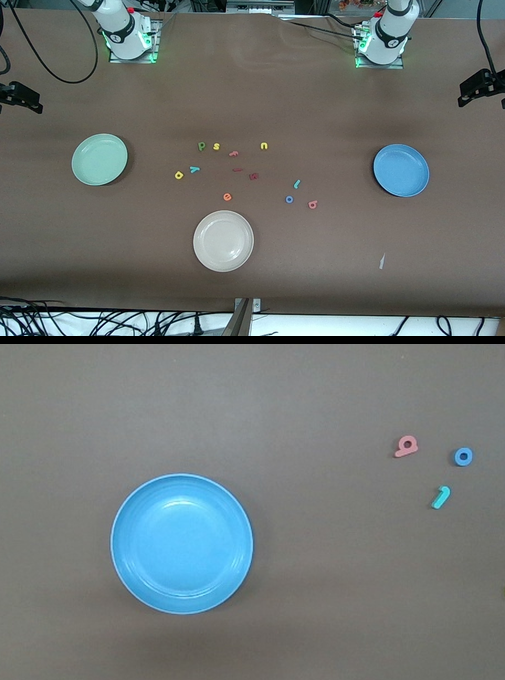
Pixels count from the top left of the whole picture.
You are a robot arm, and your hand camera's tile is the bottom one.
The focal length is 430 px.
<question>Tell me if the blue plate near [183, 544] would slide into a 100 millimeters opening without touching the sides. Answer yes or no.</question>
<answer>No.</answer>
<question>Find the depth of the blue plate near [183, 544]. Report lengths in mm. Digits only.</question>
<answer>612</answer>
